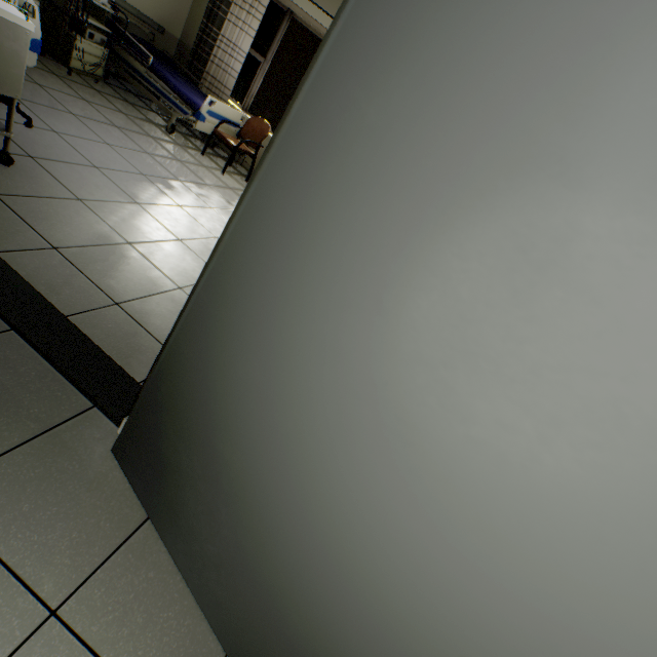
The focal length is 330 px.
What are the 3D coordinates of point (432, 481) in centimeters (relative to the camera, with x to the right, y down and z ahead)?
(20, 30, 64)

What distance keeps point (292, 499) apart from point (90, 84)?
19.6 feet

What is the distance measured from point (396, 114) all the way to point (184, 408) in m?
0.95

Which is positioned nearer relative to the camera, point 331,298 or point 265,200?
point 331,298

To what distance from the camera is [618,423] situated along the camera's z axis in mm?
488

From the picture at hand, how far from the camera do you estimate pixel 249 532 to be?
0.93 m

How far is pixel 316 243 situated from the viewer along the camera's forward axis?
2.34 feet

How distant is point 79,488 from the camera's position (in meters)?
1.17

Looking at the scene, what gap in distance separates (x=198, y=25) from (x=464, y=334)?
763cm

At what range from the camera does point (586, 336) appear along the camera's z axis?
0.50 m

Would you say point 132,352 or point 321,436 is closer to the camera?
point 321,436

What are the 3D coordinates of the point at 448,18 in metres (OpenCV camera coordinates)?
(0.20, -0.51, 0.54)

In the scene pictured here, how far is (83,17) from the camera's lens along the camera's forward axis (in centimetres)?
381

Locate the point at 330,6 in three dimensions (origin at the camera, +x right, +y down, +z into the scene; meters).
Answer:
(0.02, -4.83, 4.93)

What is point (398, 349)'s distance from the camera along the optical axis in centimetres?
65

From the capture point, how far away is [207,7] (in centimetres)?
532

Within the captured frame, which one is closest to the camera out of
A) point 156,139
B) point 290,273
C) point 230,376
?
point 290,273

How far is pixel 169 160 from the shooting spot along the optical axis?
405 cm

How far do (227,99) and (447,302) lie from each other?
6.74m

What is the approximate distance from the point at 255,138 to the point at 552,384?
225 inches

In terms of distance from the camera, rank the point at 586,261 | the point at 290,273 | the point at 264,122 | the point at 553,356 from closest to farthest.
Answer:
1. the point at 586,261
2. the point at 553,356
3. the point at 290,273
4. the point at 264,122

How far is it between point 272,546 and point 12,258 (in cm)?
193

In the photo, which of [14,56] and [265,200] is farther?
[14,56]
